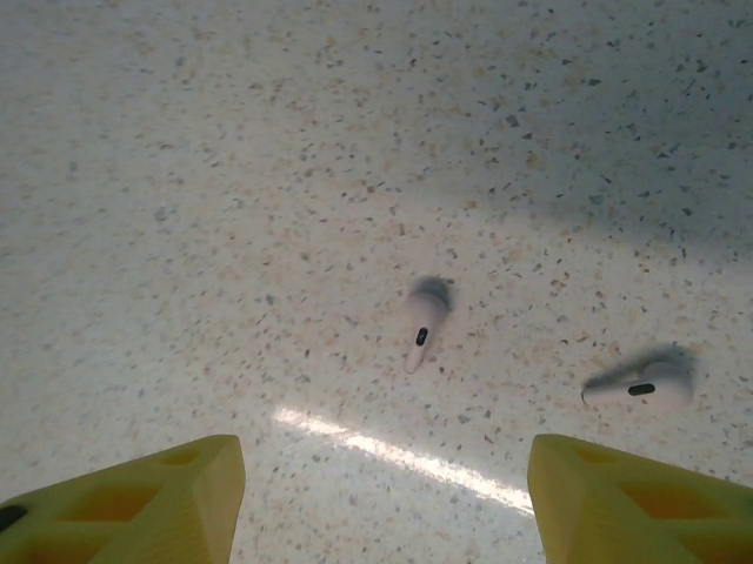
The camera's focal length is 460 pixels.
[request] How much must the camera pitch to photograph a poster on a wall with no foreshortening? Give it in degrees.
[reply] 69 deg
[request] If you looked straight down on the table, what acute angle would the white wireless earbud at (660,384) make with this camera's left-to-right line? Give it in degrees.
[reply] 15 deg
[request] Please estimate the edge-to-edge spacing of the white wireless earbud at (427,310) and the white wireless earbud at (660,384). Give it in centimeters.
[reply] 5.4 centimeters
